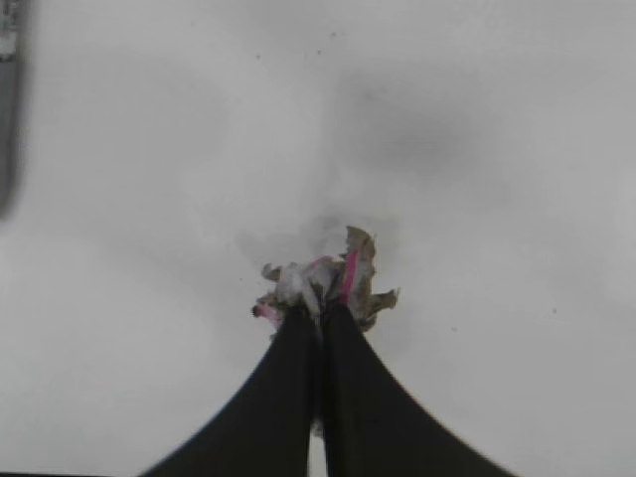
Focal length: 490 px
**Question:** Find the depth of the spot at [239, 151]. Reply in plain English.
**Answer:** That's 5.4 inches.

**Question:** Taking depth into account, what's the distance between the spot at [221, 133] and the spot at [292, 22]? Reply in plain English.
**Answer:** Around 1.4 inches.

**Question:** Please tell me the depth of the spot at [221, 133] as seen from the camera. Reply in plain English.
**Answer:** Looks like 5.4 inches.

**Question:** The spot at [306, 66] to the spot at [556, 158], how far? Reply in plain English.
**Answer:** Approximately 3.0 inches.

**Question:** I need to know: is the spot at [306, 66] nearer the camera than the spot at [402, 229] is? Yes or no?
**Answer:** yes

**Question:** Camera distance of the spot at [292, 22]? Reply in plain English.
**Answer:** Somewhere near 4.8 inches.

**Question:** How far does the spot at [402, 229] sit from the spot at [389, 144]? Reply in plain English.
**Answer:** About 1.1 inches, straight-line.

